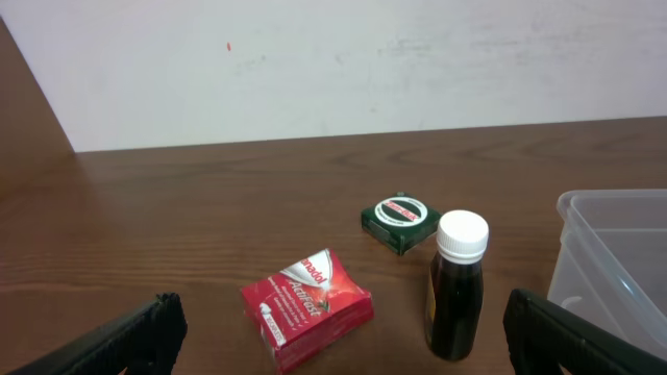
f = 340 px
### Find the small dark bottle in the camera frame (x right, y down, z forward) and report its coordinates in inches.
(3.0, 2.7, 8.6)

